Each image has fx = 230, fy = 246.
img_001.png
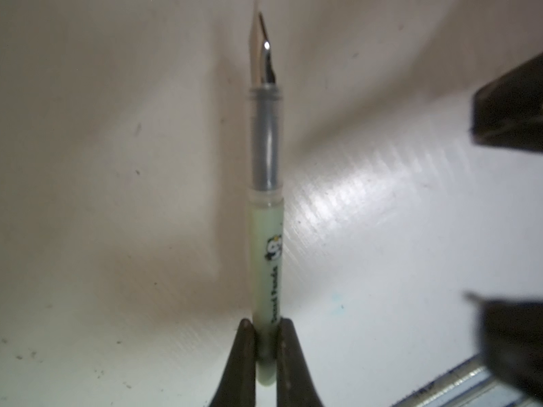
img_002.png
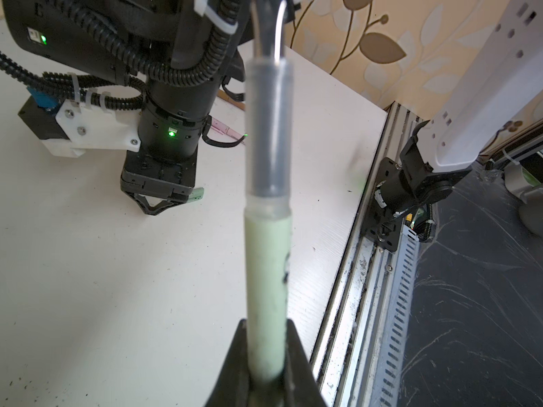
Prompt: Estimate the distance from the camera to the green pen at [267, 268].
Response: The camera is 2.3 inches from the green pen at [267, 268].

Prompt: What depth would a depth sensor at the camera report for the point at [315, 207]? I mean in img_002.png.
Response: 16.2 inches or so.

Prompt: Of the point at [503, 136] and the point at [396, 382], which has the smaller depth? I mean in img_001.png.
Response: I'd say the point at [503, 136].

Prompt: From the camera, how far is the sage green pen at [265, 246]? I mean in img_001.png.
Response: Estimated at 2.8 inches.

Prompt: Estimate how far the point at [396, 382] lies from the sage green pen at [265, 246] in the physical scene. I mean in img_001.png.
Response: About 4.9 inches.

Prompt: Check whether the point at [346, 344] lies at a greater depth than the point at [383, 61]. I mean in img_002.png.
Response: No

